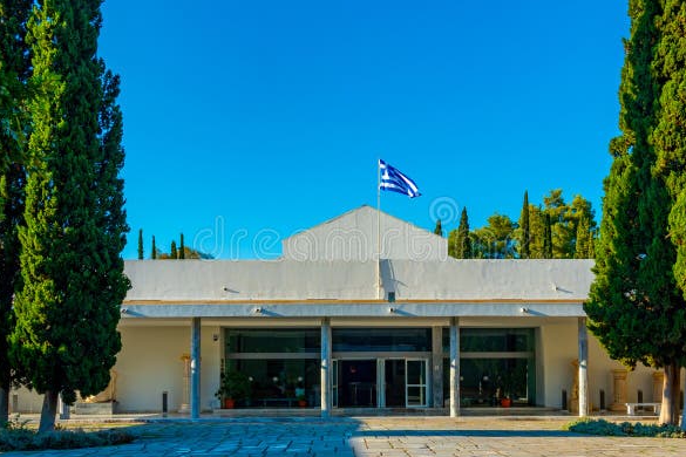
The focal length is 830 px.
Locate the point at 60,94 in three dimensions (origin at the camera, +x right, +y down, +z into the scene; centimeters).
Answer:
(-548, -260, 1621)

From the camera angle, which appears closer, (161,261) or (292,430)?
(292,430)

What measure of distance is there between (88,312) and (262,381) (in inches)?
433

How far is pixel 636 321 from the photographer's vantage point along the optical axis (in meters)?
17.3

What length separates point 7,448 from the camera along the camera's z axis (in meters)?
15.2

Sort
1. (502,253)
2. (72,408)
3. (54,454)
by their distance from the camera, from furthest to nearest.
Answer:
(502,253)
(72,408)
(54,454)

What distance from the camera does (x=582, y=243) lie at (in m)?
41.9

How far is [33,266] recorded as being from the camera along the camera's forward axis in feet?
52.3

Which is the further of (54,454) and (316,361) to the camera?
(316,361)

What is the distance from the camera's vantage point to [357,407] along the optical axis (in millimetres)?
26718

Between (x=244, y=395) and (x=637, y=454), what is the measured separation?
49.4 feet

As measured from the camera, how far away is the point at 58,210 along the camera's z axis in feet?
53.0

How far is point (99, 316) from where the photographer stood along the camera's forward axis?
16.6 meters

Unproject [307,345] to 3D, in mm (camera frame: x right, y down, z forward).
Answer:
(-1134, 3782, 26803)

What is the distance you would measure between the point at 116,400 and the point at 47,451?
12.2m

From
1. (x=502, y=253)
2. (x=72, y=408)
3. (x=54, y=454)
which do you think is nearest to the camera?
(x=54, y=454)

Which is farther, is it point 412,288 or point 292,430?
point 412,288

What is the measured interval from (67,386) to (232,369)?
1084cm

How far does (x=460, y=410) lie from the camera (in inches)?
992

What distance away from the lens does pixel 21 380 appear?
16487mm

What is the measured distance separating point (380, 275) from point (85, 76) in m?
11.8

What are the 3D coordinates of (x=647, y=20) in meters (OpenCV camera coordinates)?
(6.68, -4.56, 17.86)

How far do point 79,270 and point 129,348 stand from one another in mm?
11493
